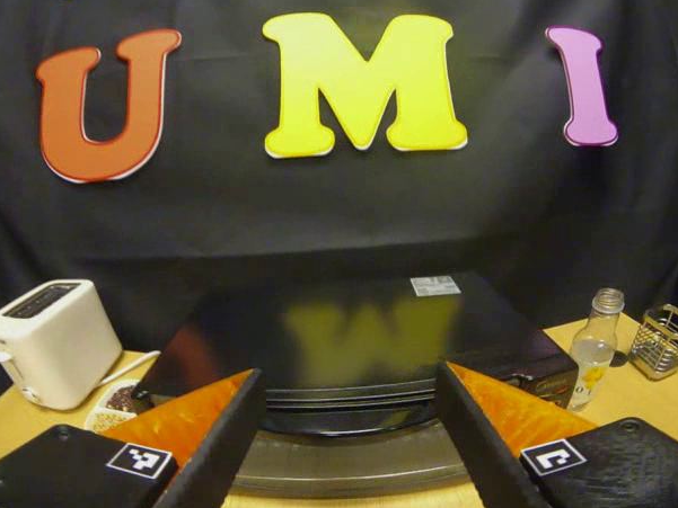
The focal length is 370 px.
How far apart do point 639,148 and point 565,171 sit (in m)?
0.248

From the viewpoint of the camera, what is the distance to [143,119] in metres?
0.487

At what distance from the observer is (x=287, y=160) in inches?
20.79

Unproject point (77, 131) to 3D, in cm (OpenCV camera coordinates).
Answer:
(-46.2, -22.7, 47.1)

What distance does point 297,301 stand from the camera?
0.360 m

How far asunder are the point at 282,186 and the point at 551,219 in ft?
1.582

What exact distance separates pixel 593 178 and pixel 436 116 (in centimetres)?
35.4

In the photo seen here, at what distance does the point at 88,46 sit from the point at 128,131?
0.234 meters

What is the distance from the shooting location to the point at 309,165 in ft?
1.746

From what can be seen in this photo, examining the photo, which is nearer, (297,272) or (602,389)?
(602,389)

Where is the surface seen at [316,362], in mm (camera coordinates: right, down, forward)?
(-17, 89, 250)

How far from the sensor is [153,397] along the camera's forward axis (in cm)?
20.4

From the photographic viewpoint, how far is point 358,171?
21.25 inches

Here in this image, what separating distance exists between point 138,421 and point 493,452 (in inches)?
4.27

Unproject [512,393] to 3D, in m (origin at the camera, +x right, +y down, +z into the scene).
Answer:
(0.062, 0.059, 0.111)

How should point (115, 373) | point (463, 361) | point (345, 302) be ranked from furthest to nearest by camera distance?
1. point (115, 373)
2. point (345, 302)
3. point (463, 361)

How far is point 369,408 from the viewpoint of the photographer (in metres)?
0.200

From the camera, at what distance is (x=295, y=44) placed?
0.485m

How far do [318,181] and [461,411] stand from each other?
1.551 feet

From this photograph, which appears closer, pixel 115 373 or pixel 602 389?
pixel 602 389

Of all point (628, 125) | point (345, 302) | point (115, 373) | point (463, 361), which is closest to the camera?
point (463, 361)

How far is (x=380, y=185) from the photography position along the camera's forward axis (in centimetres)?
54.7

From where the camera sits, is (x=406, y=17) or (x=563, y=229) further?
(x=563, y=229)
